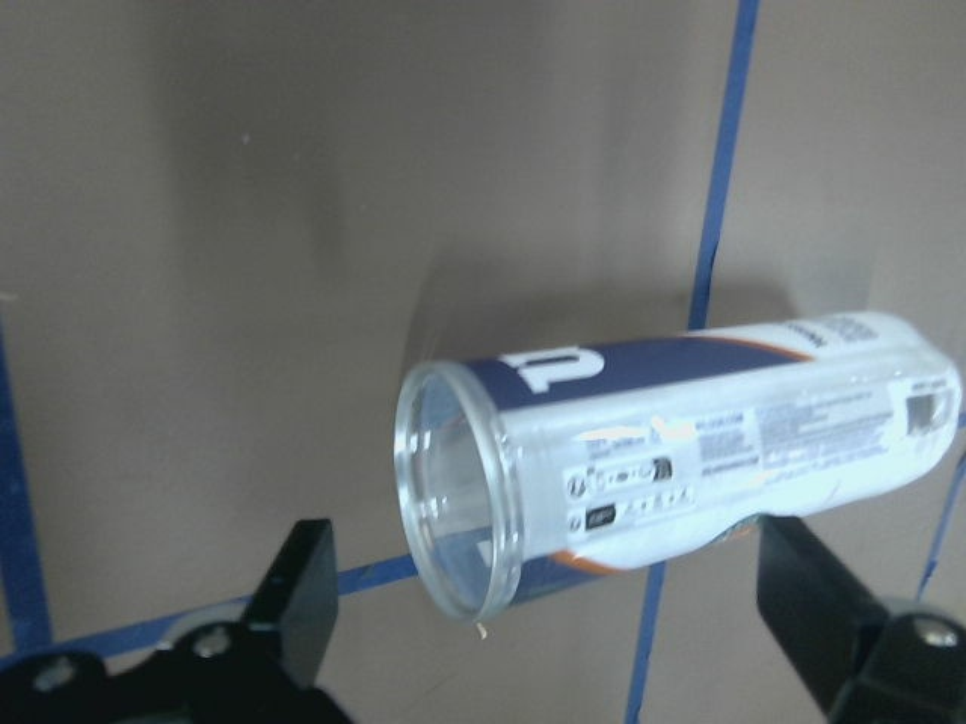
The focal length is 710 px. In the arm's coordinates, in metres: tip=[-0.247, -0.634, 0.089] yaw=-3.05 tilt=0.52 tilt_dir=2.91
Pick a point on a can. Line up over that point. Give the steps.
Can: pixel (565, 466)
Spot straight below the gripper: (472, 459)
Error right in the picture ≈ 0.025 m
Error up in the picture ≈ -0.005 m
Picture right, in the arm's axes = (cos(yaw), sin(yaw)) = (cos(-3.05), sin(-3.05)) = (-0.996, -0.091)
Picture up, in the arm's axes = (-sin(yaw), cos(yaw)) = (0.091, -0.996)
Move = error right × picture right + error up × picture up = 0.025 × (-0.996, -0.091) + (-0.005) × (0.091, -0.996) = (-0.025, 0.003) m
Target = tip + move = (-0.247, -0.634) + (-0.025, 0.003) = (-0.272, -0.631) m
Length of the move = √((-0.025)² + 0.003²) = 0.025 m
Lined up before moving (within 0.02 m)? 0.025 ≥ 0.02, so no
